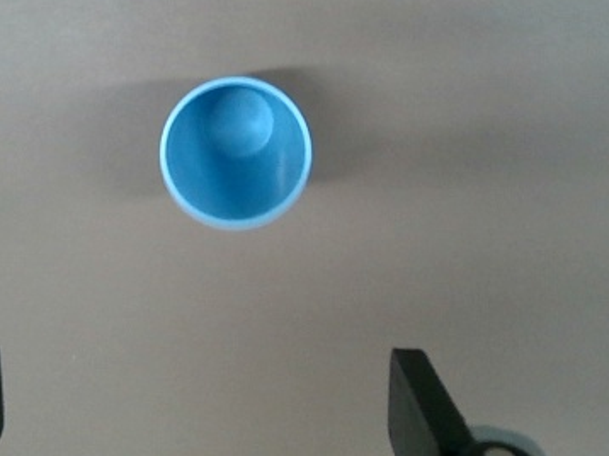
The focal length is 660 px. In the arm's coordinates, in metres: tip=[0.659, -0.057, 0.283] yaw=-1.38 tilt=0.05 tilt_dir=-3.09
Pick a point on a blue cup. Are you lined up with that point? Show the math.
Blue cup: pixel (237, 138)
Where the gripper would land: (219, 212)
Error right in the image ≈ 0.008 m
Error up in the image ≈ 0.023 m
Image right, in the arm's axes = (cos(yaw), sin(yaw)) = (cos(-1.38), sin(-1.38)) = (0.190, -0.982)
Image up, in the arm's axes = (-sin(yaw), cos(yaw)) = (0.982, 0.190)
Move = error right × image right + error up × image up = 0.008 × (0.190, -0.982) + 0.023 × (0.982, 0.190) = (0.024, -0.003) m
New position = tip + move = (0.659, -0.057) + (0.024, -0.003) = (0.683, -0.060) m
Distance to move = √(0.024² + (-0.003)²) = 0.024 m
Lined up (within 0.02 m)? 0.024 ≥ 0.02, so no
